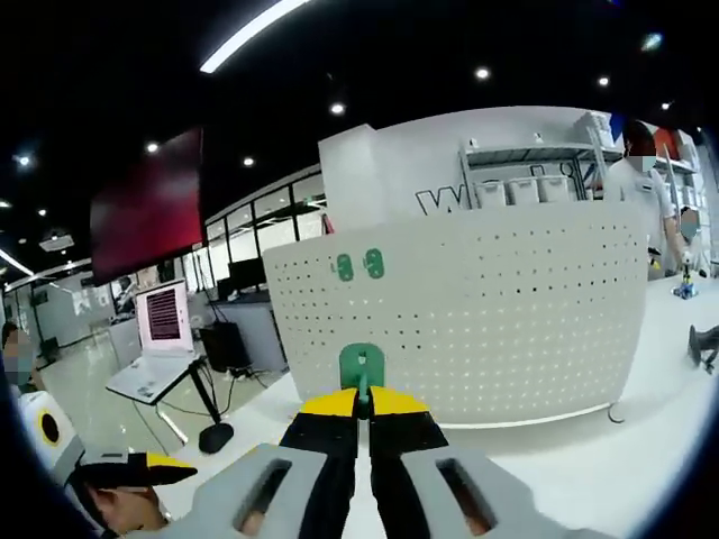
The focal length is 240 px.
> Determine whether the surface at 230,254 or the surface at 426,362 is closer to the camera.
the surface at 426,362
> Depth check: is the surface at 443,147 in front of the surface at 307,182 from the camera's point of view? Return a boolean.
true
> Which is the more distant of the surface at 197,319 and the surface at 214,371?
the surface at 197,319
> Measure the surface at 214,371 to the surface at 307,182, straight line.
about 10.4 ft
